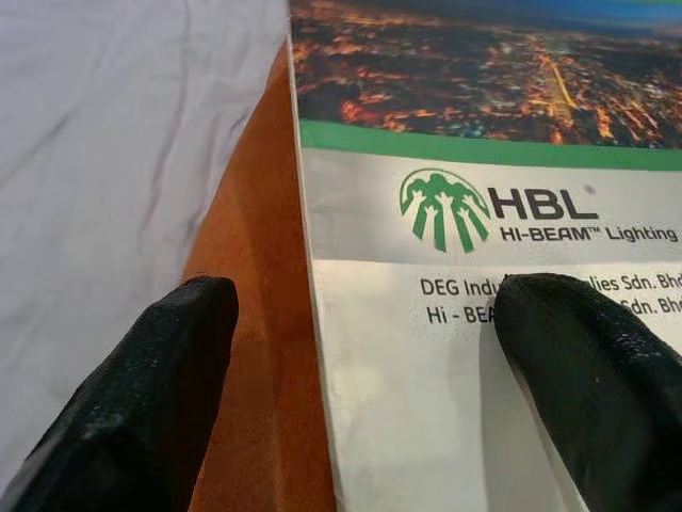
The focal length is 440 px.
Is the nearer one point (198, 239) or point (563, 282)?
point (563, 282)

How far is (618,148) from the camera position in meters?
0.143

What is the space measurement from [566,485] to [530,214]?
6.9 centimetres

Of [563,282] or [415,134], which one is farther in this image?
[415,134]

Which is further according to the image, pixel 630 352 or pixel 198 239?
pixel 198 239

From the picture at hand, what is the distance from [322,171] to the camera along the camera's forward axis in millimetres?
118

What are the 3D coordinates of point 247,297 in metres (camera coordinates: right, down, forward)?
(-0.027, 0.011, 0.122)

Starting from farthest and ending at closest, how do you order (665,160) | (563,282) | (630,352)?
(665,160) → (563,282) → (630,352)

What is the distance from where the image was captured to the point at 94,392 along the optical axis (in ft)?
0.197

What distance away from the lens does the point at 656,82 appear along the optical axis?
16.4 cm

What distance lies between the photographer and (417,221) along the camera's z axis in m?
0.114

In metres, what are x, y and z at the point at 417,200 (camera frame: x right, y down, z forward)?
(0.020, -0.016, 0.118)

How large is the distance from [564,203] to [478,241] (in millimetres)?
33

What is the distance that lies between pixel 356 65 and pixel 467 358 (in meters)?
0.098

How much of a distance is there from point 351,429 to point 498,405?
35mm

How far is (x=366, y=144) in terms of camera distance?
123 millimetres

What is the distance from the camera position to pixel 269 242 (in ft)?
0.426

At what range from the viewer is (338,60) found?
0.140m

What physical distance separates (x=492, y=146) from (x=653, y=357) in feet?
0.279

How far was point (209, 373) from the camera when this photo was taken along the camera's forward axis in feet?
0.269

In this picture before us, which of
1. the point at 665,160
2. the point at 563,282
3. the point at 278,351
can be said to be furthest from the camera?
the point at 665,160

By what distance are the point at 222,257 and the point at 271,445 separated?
59 mm

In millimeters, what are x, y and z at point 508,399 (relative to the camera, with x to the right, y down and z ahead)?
(37, 32, 97)
